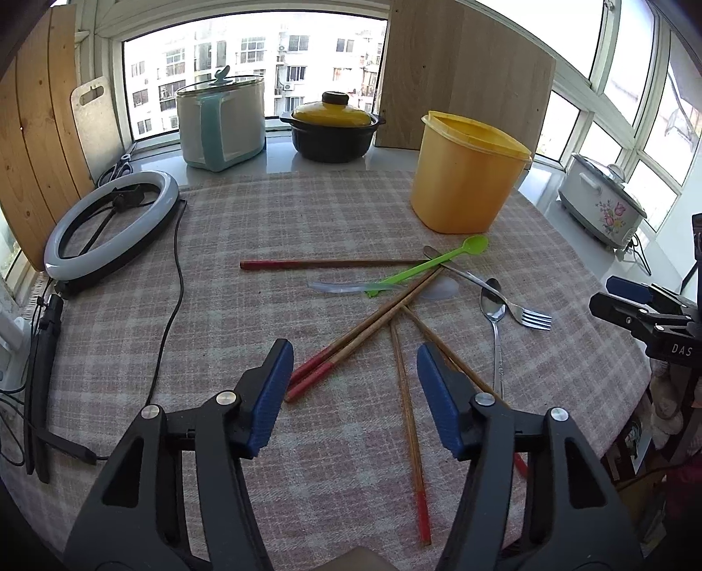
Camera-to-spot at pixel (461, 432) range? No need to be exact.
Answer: ~0.06 m.
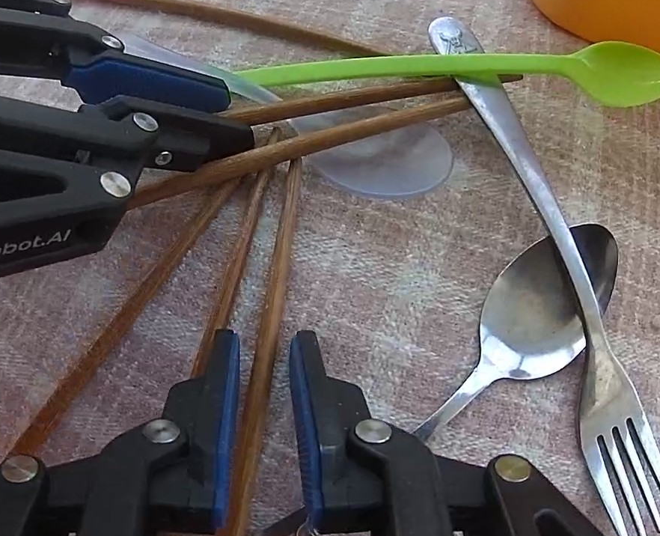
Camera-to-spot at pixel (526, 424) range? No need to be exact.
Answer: ~0.12 m.
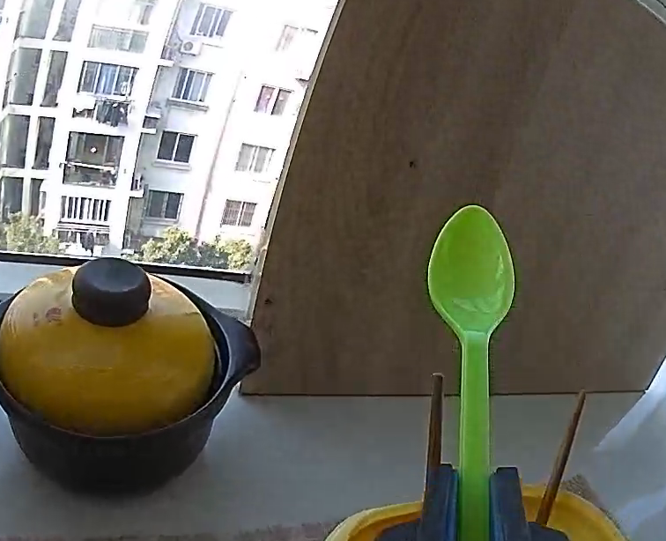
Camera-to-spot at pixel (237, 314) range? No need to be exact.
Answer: ~0.49 m.
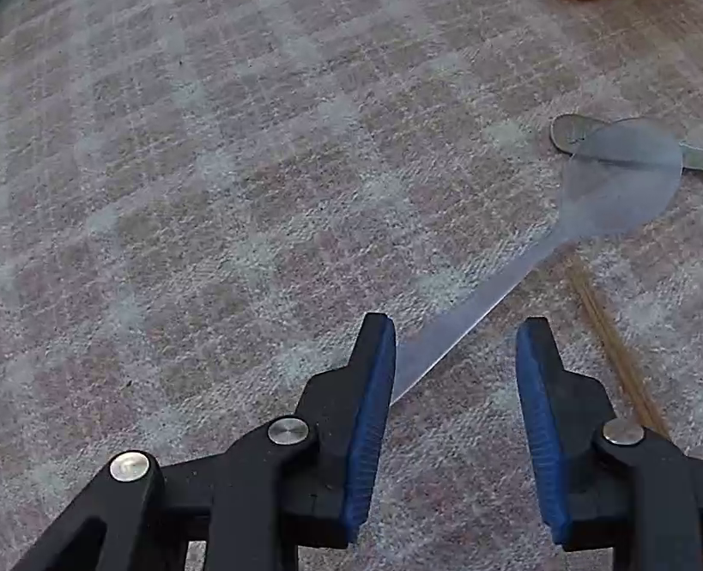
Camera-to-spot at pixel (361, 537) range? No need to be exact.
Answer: ~0.14 m.
